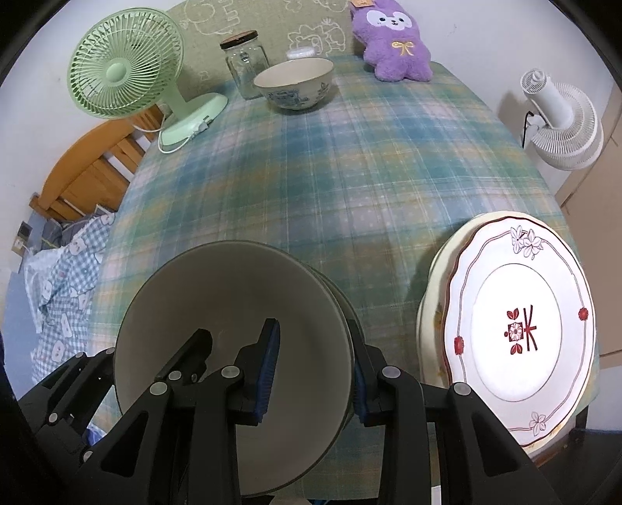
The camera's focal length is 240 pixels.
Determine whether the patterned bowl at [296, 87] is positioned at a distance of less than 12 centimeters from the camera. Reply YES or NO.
NO
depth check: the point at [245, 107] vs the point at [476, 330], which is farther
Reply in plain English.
I'd go with the point at [245, 107].
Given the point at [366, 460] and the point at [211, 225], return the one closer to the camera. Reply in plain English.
The point at [366, 460] is closer to the camera.
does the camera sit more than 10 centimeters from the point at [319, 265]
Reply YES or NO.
YES
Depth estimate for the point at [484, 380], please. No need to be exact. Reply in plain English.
I'd estimate 12 centimeters.
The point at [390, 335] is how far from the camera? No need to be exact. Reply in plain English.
The depth is 18 centimeters.
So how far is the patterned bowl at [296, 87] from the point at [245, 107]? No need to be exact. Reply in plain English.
My estimate is 17 centimeters.
